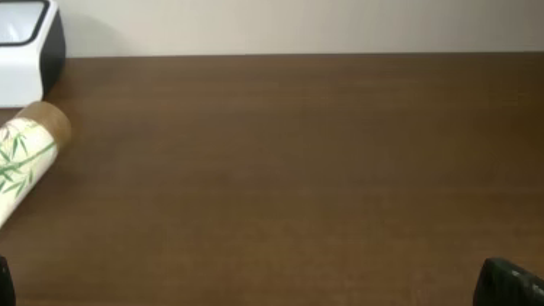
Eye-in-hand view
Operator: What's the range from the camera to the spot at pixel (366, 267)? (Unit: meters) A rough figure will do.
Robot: Approximately 0.33 m.
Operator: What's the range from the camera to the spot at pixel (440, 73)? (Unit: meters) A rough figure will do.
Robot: Approximately 0.58 m.
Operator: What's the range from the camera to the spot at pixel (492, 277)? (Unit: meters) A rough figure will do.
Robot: Approximately 0.09 m.
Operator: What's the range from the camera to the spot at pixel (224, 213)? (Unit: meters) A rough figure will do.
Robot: Approximately 0.37 m.
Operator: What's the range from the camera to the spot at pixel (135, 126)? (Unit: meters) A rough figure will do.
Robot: Approximately 0.47 m.
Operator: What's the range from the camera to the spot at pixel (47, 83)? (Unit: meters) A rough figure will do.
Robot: Approximately 0.51 m.
